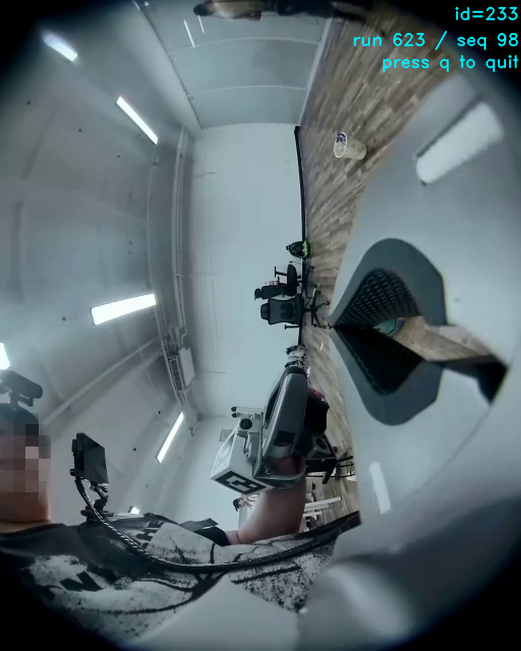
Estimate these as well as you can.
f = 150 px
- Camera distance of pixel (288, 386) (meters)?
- 0.14 m
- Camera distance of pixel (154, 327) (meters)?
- 3.21 m
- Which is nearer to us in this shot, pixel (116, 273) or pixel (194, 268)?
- pixel (116, 273)
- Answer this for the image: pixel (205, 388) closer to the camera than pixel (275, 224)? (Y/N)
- N
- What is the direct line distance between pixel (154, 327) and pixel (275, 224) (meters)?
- 3.60 m
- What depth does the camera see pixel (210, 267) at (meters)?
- 3.34 m
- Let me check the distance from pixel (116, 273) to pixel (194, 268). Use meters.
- 1.66 m
